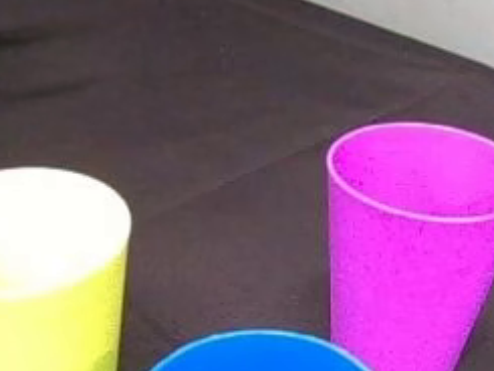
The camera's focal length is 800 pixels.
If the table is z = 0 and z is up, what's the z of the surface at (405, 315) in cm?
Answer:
About 4.3 cm.
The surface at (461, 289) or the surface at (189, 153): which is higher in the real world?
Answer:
The surface at (461, 289).
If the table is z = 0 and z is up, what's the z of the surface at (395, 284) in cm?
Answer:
About 5.5 cm.
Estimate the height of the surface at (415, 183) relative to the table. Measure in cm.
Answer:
About 5.8 cm.
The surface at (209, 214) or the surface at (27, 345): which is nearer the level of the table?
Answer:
The surface at (209, 214).
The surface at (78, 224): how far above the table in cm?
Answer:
About 7.0 cm.
